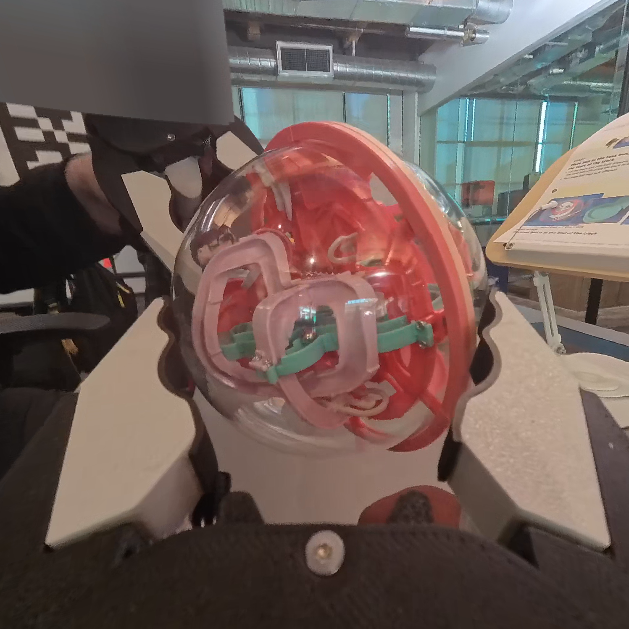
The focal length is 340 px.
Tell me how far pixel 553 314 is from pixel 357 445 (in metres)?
0.483

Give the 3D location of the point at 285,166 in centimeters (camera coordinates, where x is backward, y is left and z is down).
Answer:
(-13.3, 1.1, -5.7)

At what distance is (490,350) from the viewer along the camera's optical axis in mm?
94

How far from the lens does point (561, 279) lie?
122.86 inches

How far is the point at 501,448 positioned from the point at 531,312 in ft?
2.779

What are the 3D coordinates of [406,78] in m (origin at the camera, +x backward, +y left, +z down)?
(-4.570, -1.275, -3.178)

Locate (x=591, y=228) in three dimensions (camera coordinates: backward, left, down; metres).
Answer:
(-0.384, -0.328, -0.101)

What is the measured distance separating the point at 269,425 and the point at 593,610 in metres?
0.101

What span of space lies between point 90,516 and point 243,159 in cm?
23.8

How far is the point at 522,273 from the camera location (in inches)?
169.31

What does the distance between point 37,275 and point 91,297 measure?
1087 mm

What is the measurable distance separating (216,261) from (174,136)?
0.155 m

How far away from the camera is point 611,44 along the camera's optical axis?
3724mm

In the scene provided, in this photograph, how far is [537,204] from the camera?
1.615ft

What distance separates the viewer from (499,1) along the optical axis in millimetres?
3236

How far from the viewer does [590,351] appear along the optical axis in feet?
1.734

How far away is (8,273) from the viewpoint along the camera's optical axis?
0.368 m

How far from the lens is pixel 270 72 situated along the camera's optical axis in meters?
4.204
